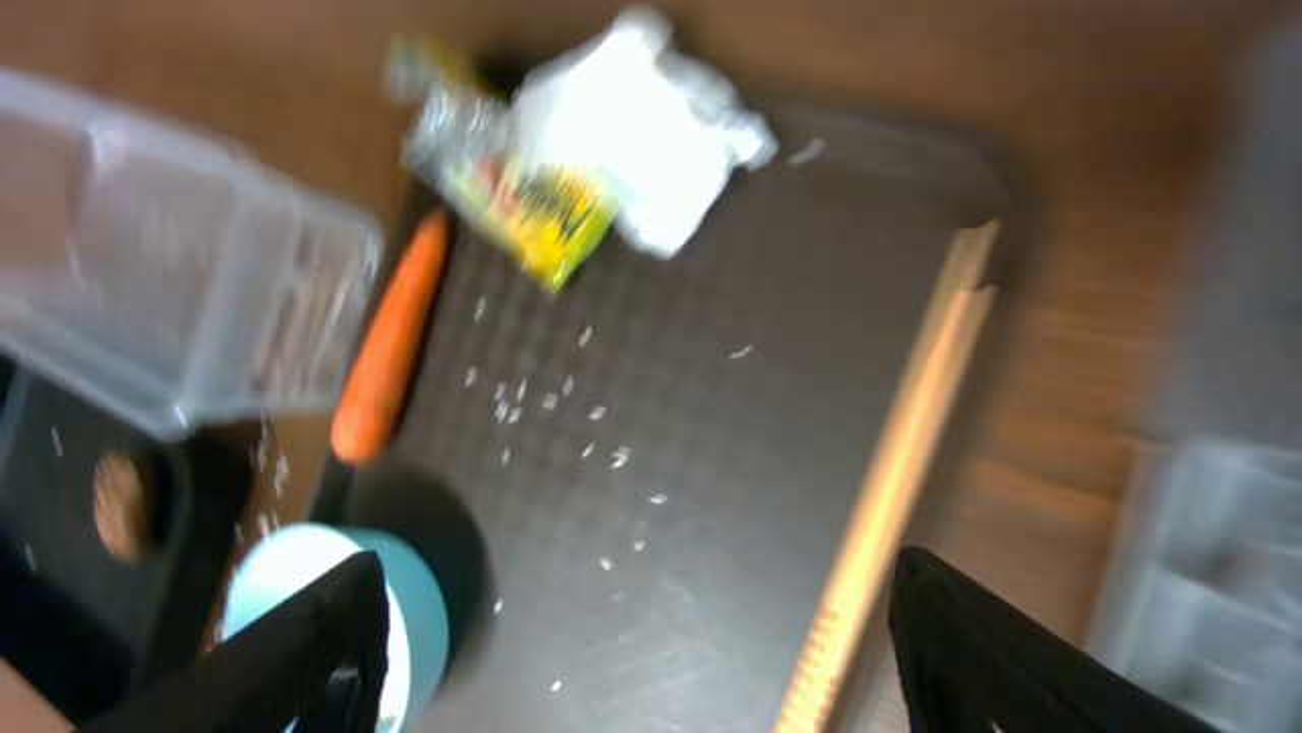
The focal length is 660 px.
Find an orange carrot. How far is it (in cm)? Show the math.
Pixel: (381, 369)
Endpoints: (348, 463), (442, 211)
Size in pixels = √((442 − 348)² + (463 − 211)²) = 269 px
Real size ≈ 14.3 cm
Distance = focal length × real size / size in pixels = 660 × 14.3 / 269 = 35.1 cm
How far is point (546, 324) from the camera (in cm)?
33.6
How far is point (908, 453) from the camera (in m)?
0.271
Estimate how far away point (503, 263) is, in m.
0.348
